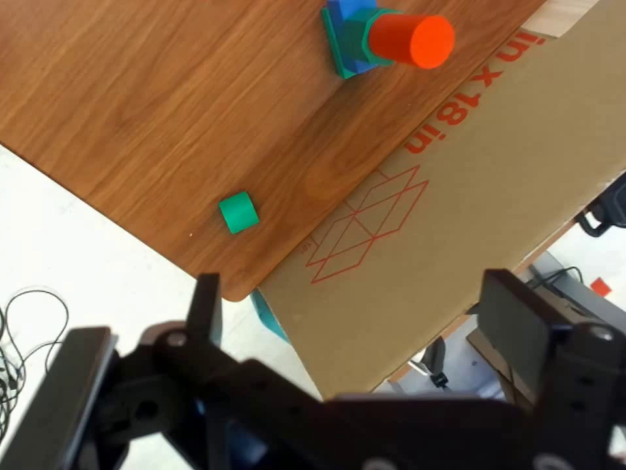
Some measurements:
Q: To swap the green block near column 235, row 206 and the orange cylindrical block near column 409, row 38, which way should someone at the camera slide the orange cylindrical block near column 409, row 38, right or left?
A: left
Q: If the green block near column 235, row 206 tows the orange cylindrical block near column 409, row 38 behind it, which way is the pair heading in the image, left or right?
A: left
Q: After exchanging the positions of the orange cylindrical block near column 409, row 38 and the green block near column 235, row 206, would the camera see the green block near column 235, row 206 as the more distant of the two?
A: no
